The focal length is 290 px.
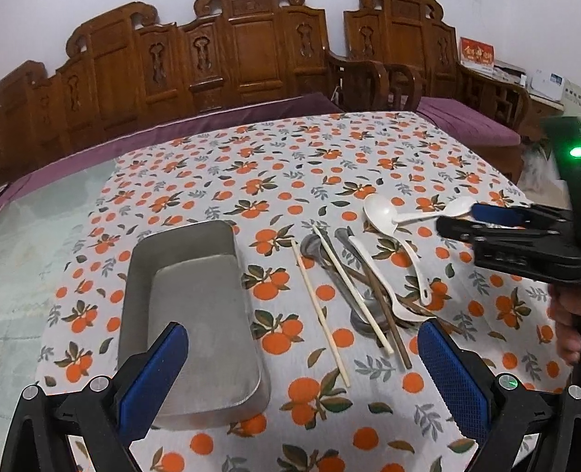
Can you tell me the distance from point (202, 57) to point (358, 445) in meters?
1.44

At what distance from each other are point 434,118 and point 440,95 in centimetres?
60.7

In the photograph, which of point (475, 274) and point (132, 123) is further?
point (132, 123)

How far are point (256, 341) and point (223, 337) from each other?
3.3 cm

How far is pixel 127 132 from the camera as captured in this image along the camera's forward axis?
116.3 cm

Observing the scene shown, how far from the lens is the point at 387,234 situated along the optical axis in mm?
359

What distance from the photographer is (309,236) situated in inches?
14.49

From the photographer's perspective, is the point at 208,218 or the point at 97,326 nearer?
the point at 97,326

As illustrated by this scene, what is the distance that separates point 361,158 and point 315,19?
105.8cm

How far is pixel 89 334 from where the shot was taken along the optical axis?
0.873ft

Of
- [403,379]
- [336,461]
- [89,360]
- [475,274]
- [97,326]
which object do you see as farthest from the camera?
[475,274]

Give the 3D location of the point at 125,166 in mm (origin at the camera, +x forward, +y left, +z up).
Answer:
(599, 406, 173)

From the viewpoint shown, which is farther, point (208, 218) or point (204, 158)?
point (204, 158)

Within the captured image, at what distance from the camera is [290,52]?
115.1 centimetres

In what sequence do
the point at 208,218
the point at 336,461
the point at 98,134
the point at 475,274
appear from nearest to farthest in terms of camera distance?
the point at 336,461
the point at 475,274
the point at 208,218
the point at 98,134

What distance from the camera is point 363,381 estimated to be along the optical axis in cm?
22.4

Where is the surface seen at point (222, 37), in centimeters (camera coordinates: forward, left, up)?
(106.3, 32.6, 92.4)

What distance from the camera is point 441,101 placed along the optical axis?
1.22 metres

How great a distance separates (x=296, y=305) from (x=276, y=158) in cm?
33.7

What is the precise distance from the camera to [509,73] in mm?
1201

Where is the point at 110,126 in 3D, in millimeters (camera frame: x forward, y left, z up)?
(1129, 899, 547)

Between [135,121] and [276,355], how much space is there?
134.6 centimetres

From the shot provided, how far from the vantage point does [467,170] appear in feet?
1.61
